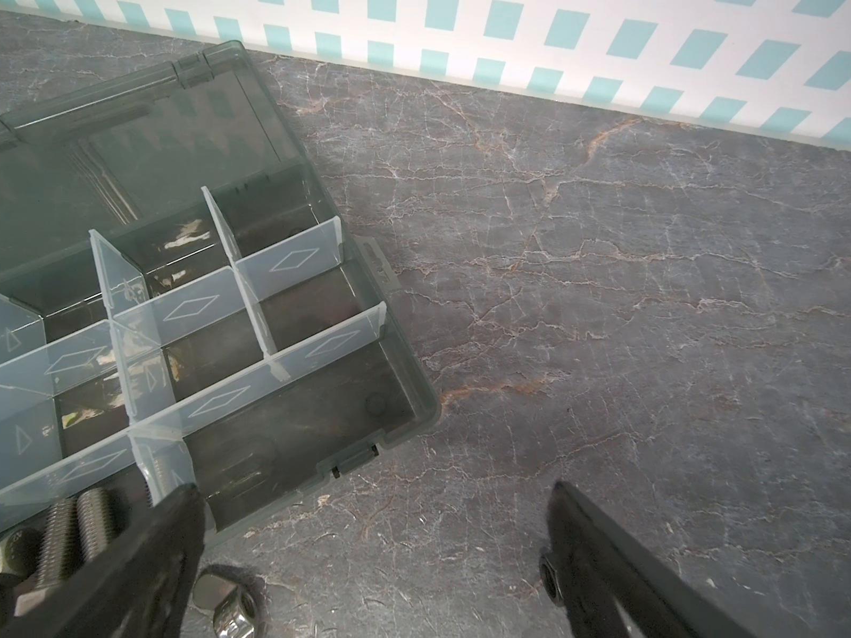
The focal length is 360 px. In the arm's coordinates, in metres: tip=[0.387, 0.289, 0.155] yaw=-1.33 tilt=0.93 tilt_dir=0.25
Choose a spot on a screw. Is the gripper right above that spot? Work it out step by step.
Screw: pixel (6, 565)
Spot straight below the gripper: (374, 500)
Gap right in the image ≈ -0.193 m
Gap up in the image ≈ -0.027 m
Image right, in the arm's axes = (cos(yaw), sin(yaw)) = (cos(-1.33), sin(-1.33)) = (0.238, -0.971)
Image up, in the arm's axes = (-sin(yaw), cos(yaw)) = (0.971, 0.238)
Move = gap right * image right + gap up * image up = -0.193 * (0.238, -0.971) + (-0.027) * (0.971, 0.238) = (-0.072, 0.181) m
Target = tip + move = (0.387, 0.289) + (-0.072, 0.181) = (0.315, 0.470) m
Length of the move = sqrt((-0.072)^2 + 0.181^2) = 0.195 m
Lined up (within 0.02 m)? 0.195 >= 0.02, so no
